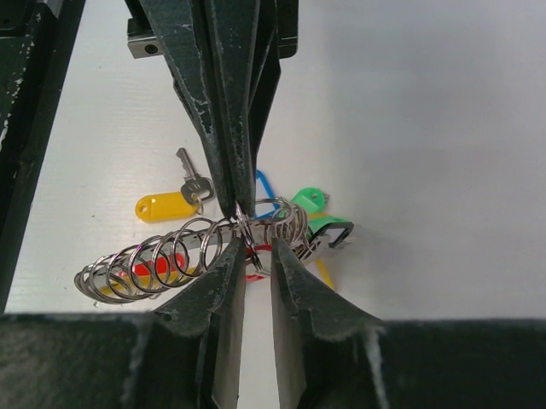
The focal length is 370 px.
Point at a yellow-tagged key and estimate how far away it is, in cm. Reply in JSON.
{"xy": [164, 206], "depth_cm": 28.3}
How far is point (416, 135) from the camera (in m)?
0.294
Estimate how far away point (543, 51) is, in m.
0.313
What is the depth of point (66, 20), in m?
0.372
